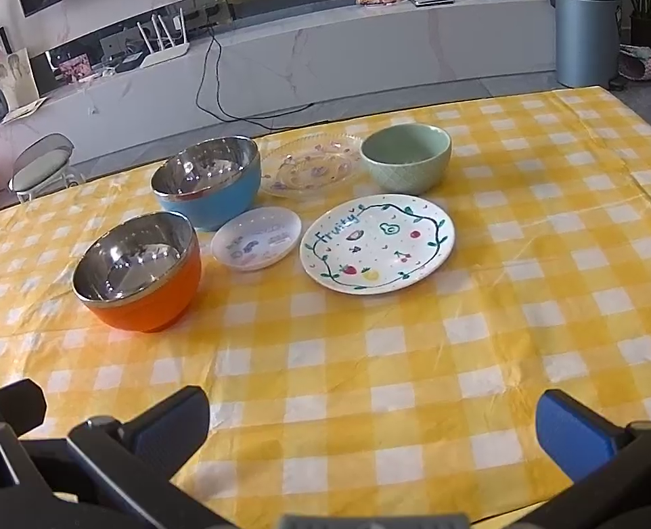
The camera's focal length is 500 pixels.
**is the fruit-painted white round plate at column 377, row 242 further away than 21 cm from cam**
yes

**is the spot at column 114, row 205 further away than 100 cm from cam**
no

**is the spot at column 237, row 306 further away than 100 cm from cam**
no

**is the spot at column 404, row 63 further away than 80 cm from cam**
yes

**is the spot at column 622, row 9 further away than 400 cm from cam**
no

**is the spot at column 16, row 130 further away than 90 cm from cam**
yes

